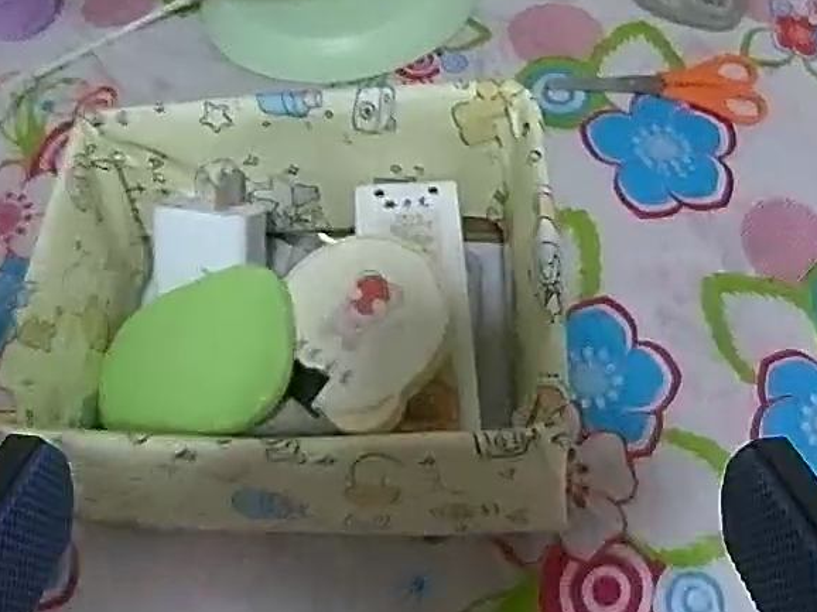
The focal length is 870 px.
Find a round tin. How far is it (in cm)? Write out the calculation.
Position in the image: (368, 317)
Opposite edges: (297, 345), (448, 321)
Size in pixels = √((448 − 297)² + (345 − 321)²) = 153 px
Physical size ≈ 5.8 cm
Distance = focal length × physical size ÷ size in pixels = 870 × 5.8 ÷ 153 = 33.0 cm
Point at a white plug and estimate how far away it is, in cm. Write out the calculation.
Position in the image: (201, 249)
Opposite edges: (153, 254), (266, 254)
Size in pixels = 266 − 153 = 113 px
Physical size ≈ 5.1 cm
Distance = focal length × physical size ÷ size in pixels = 870 × 5.1 ÷ 113 = 39.3 cm
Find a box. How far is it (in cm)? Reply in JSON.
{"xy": [311, 486], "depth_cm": 28.1}
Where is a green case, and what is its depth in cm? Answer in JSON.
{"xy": [198, 352], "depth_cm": 33.2}
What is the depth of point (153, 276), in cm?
41.4
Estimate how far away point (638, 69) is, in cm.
49.2
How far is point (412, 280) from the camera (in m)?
0.326
